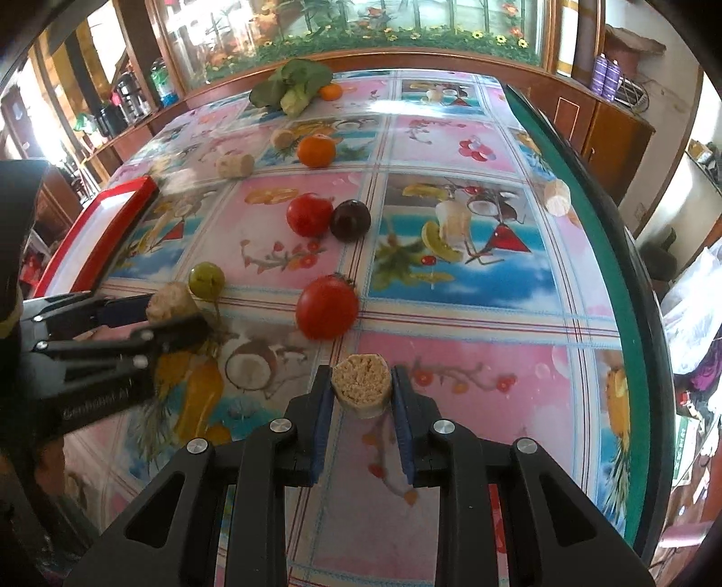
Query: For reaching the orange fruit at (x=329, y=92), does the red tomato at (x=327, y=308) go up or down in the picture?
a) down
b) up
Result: b) up
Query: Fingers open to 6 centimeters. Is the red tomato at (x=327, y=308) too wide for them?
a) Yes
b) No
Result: b) No
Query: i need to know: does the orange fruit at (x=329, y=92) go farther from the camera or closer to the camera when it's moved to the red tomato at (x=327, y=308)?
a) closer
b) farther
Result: a) closer
